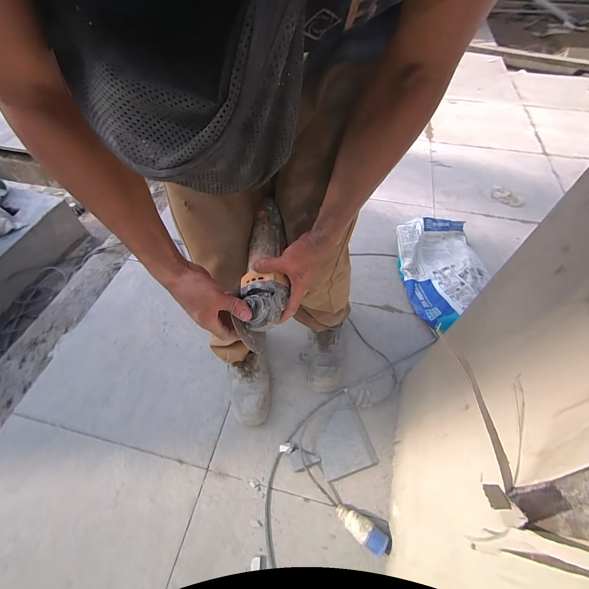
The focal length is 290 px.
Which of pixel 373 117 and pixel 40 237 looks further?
pixel 40 237

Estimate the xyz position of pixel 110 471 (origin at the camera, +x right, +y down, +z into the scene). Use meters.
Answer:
(-0.468, 0.449, 0.737)

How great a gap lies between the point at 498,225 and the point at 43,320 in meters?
1.883

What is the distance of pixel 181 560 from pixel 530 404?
756 millimetres

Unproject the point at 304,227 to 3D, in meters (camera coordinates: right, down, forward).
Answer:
(0.016, -0.108, 0.469)

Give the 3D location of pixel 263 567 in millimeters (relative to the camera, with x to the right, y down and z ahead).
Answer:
(-67, 585, 621)

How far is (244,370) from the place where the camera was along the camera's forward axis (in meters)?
0.805

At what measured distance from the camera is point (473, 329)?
469mm

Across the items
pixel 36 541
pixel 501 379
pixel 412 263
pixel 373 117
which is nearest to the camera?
pixel 373 117

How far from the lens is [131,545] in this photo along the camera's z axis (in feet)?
2.148

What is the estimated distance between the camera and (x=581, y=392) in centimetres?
25.6

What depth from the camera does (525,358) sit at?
13.55 inches

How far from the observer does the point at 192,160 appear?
0.196m

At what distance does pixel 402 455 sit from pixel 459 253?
2.443 feet

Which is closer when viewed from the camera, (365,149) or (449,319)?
(365,149)

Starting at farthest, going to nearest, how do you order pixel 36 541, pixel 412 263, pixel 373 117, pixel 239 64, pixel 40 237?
pixel 40 237 → pixel 412 263 → pixel 36 541 → pixel 373 117 → pixel 239 64

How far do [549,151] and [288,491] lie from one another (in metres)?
2.068

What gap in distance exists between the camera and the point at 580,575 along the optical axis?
0.722ft

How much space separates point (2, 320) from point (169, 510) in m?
1.157

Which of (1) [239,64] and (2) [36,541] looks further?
(2) [36,541]

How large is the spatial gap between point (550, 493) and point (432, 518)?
273 mm

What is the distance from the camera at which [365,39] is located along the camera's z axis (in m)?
0.347

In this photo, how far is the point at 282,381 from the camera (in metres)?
0.874
